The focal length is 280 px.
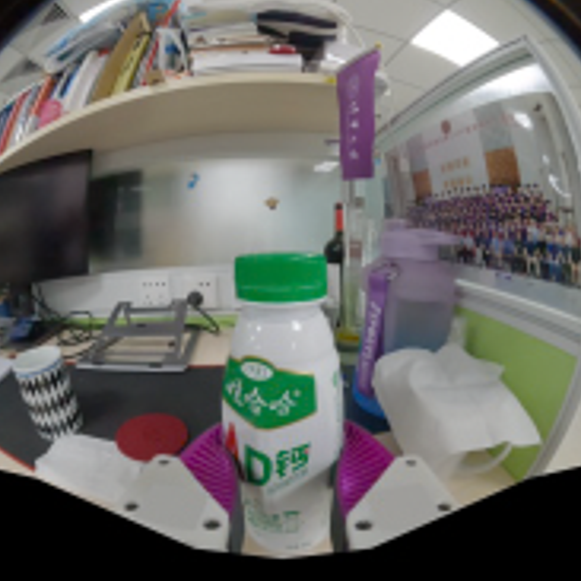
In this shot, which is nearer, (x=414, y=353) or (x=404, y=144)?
(x=414, y=353)

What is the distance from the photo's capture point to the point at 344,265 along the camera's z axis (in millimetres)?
507

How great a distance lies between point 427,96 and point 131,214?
2.254 ft

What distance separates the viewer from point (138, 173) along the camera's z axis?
59.0 centimetres

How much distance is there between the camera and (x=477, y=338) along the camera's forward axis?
25.4 cm

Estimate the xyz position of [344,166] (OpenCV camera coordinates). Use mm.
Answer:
(86, -198, 405)

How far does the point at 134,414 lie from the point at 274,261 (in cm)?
32.4

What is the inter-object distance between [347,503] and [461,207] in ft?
1.03

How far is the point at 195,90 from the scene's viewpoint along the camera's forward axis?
1.183ft

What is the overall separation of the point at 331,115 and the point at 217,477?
2.063ft

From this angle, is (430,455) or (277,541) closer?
(277,541)

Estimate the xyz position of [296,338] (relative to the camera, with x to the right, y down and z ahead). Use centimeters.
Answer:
(0.2, 1.6, 9.4)

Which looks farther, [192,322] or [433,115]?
[192,322]

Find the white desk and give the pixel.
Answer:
[1,452]

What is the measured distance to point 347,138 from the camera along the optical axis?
369mm

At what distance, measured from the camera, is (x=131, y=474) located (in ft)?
0.62

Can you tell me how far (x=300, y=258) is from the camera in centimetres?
9.3

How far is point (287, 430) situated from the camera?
91 millimetres
